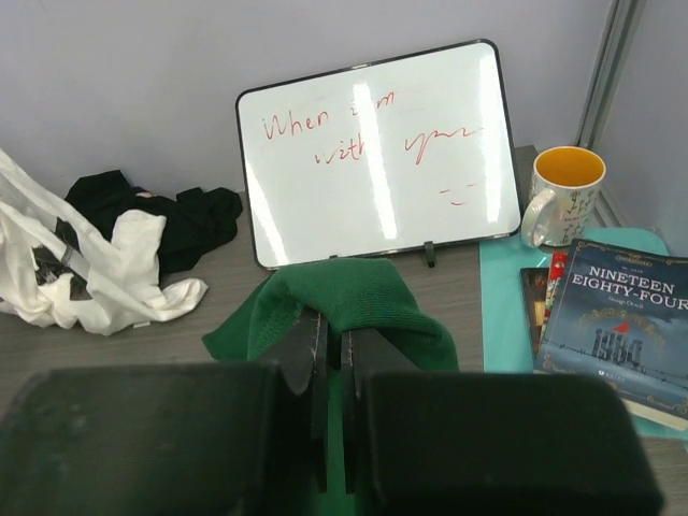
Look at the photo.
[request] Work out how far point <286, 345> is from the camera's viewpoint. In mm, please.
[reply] It's 97mm away.
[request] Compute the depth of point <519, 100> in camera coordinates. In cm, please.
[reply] It's roughly 71.2cm from the lens.
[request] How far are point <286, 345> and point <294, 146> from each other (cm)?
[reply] Roughly 60.8cm.
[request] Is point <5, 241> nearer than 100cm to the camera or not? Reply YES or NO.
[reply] YES
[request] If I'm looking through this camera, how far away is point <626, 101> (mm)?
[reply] The depth is 632mm.
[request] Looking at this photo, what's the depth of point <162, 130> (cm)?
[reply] Maybe 74.4cm.
